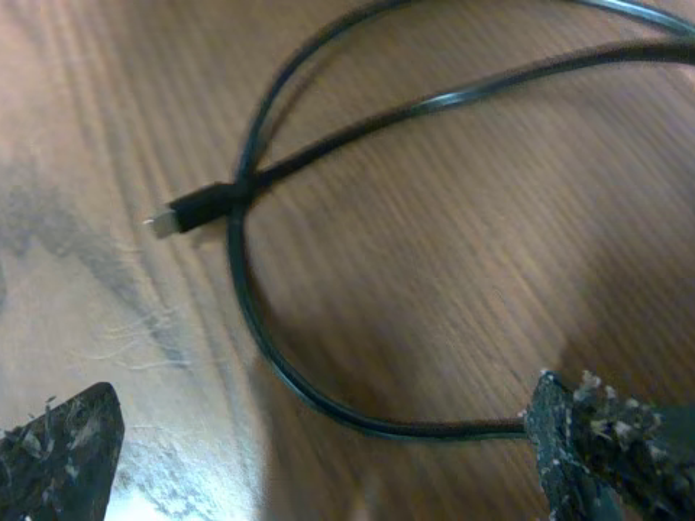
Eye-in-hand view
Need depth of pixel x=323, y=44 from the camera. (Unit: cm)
Somewhere near 17.1 cm.

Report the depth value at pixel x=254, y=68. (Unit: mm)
174 mm.

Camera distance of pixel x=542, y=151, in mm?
It's 158 mm away.

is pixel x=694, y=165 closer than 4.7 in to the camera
no

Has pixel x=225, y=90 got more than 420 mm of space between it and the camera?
no

